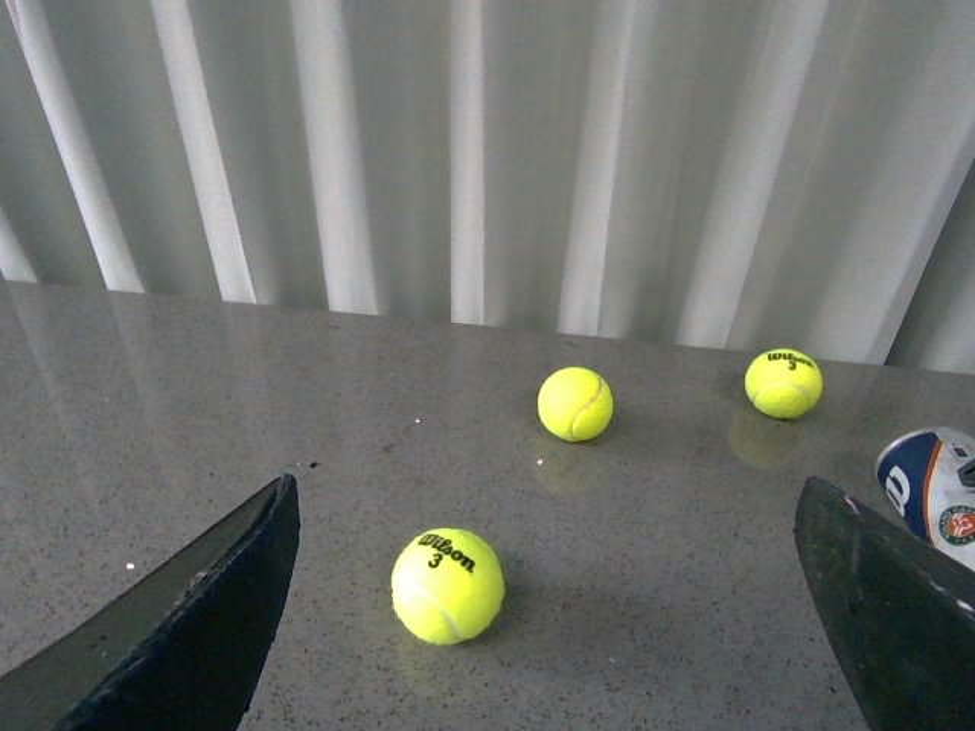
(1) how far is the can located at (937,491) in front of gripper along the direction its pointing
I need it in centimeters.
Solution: About 23.6cm.
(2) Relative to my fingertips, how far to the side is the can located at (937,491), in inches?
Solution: Roughly 11.7in right for the can located at (937,491).
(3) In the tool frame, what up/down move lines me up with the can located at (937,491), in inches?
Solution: Go 8.0in down.
